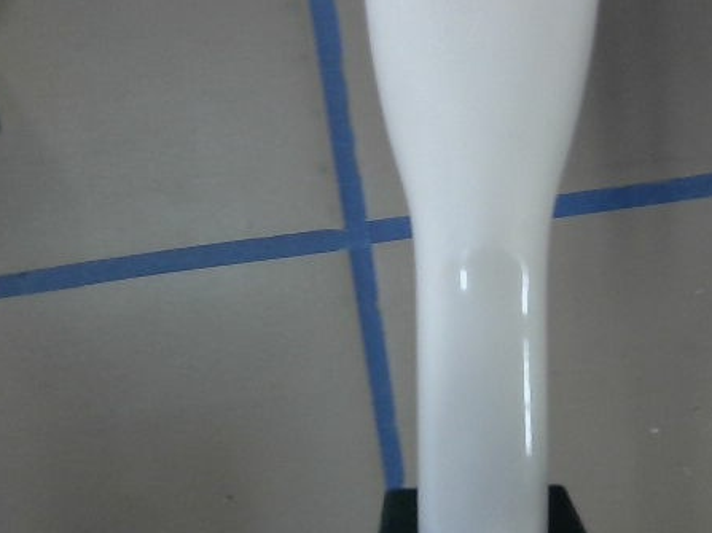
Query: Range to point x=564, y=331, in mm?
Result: 317 mm
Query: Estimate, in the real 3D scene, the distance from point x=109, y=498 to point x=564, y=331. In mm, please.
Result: 225 mm
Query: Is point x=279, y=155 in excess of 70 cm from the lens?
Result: no
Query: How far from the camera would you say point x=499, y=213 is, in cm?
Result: 12.0 cm
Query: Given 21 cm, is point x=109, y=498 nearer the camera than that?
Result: no
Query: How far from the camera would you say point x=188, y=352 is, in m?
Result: 0.328 m
